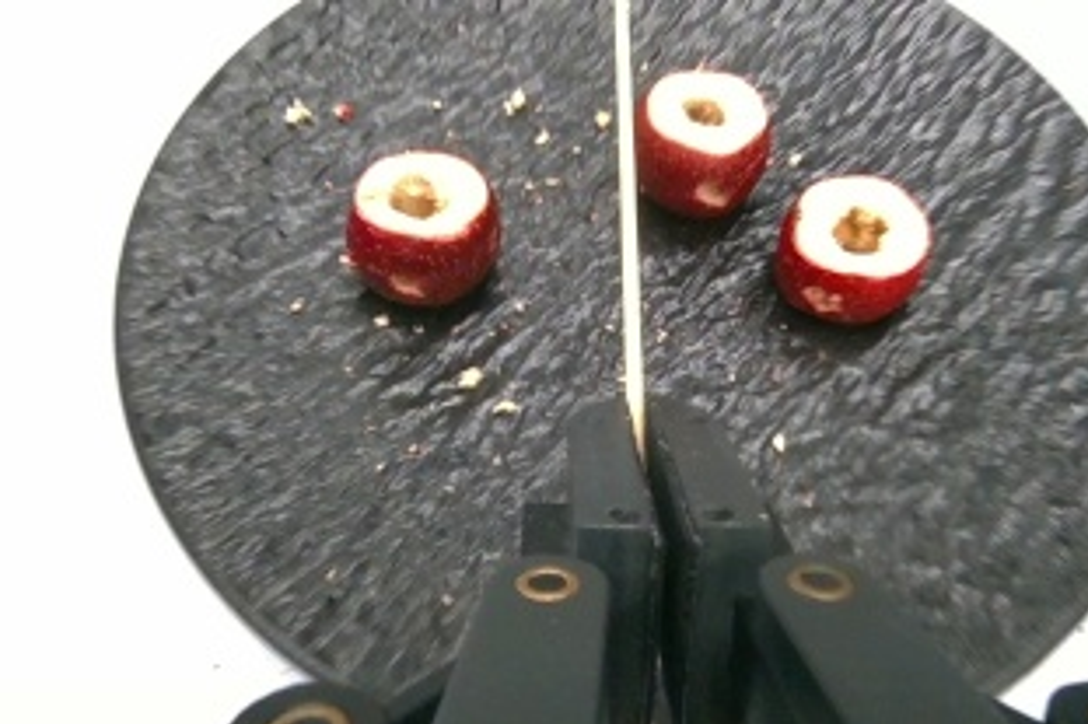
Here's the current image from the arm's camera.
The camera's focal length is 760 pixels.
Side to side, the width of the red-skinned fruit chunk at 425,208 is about 2.9 centimetres.
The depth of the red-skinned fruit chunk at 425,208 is 15.4 centimetres.
